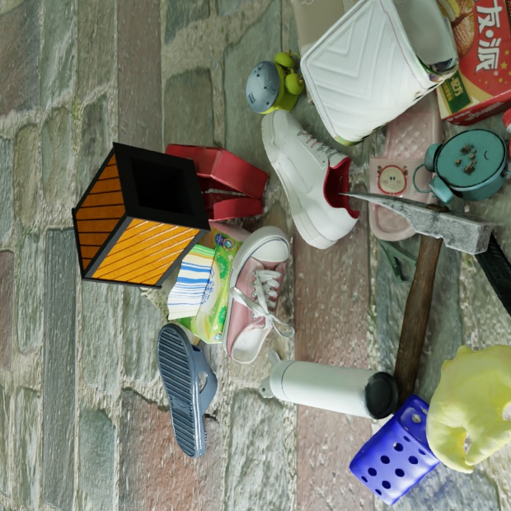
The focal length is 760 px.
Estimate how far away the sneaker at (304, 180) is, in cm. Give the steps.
Edge pixels: (278, 109), (333, 245)
Actual size parallel to the image plane ≈ 22.1 cm
Apparent size = √((333 − 278)² + (245 − 109)²) = 147 px
Distance = focal length × actual size / apparent size = 760 × 22.1 / 147 = 114.3 cm
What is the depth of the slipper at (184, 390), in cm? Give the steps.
Edge pixels: (172, 322), (203, 454)
Actual size parallel to the image plane ≈ 24.4 cm
Apparent size = √((203 − 172)² + (454 − 322)²) = 136 px
Distance = focal length × actual size / apparent size = 760 × 24.4 / 136 = 136.4 cm
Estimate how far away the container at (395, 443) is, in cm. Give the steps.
Edge pixels: (429, 406), (358, 480)
Actual size parallel to the image plane ≈ 13.7 cm
Apparent size = √((429 − 358)² + (480 − 406)²) = 103 px
Distance = focal length × actual size / apparent size = 760 × 13.7 / 103 = 101.1 cm
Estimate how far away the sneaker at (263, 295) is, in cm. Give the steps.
Edge pixels: (254, 231), (253, 361)
Actual size parallel to the image plane ≈ 21.0 cm
Apparent size = √((254 − 253)² + (361 − 231)²) = 130 px
Distance = focal length × actual size / apparent size = 760 × 21.0 / 130 = 122.8 cm
